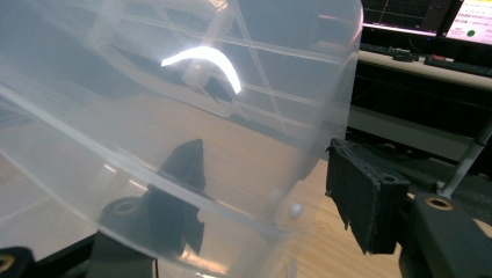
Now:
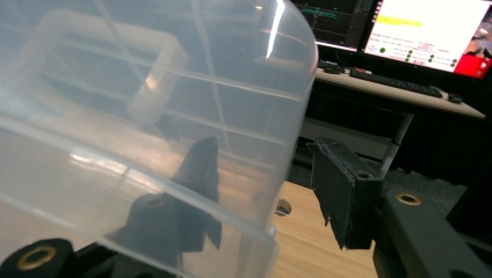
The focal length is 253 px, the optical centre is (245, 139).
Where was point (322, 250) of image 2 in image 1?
hidden
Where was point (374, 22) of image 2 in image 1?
[462, 1]
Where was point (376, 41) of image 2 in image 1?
[463, 22]
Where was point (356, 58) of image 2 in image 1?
[435, 44]
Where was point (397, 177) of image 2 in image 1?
[478, 184]
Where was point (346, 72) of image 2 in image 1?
[420, 60]
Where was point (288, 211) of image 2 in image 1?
hidden
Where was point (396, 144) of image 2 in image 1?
[479, 144]
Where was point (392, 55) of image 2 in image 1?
[484, 38]
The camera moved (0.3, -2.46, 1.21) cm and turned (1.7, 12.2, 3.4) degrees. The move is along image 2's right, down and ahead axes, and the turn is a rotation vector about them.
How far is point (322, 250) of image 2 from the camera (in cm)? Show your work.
Match in image 1: hidden, so can't triangulate
Estimated depth ≈ 36.6 cm
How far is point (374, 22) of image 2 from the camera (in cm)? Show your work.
Match in image 1: (462, 1)
Lens distortion: small
Corrected for the turn = (462, 1) rotated by (-1.7, -12.2, -3.4) degrees = (373, 19)
Shift in y = 19 - 22 = -3 px, too small to triangulate
Estimated depth ≈ 134.9 cm
